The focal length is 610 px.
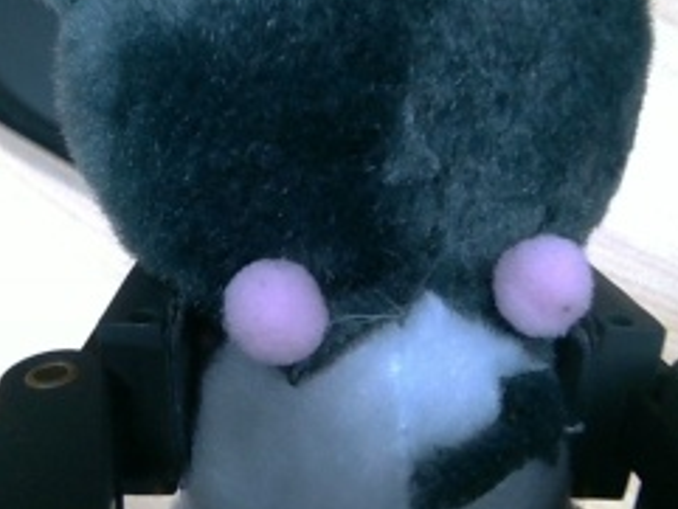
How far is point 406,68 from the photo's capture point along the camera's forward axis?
6.4cm

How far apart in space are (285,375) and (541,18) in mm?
48

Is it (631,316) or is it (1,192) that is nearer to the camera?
(631,316)

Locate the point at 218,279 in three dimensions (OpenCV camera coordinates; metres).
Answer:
(-0.014, 0.003, 0.071)

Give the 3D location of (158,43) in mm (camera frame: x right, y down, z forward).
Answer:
(-18, -22, 61)

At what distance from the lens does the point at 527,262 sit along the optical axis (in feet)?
0.235

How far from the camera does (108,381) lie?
72 mm

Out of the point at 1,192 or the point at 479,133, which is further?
the point at 1,192

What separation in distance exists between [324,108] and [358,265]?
0.018 m

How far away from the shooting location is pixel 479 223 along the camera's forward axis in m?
0.072

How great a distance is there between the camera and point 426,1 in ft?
0.204

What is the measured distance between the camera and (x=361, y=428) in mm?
71

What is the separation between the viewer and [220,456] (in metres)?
0.077

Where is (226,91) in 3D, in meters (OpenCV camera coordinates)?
(-0.012, -0.017, 0.062)

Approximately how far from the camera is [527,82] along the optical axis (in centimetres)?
6.6

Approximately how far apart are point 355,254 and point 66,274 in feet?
0.844

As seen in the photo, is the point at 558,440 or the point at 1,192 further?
the point at 1,192

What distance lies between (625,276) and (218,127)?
27.8 cm

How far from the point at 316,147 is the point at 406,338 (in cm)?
2.5

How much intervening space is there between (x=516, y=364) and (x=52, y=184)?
0.268 m

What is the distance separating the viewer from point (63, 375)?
0.233ft
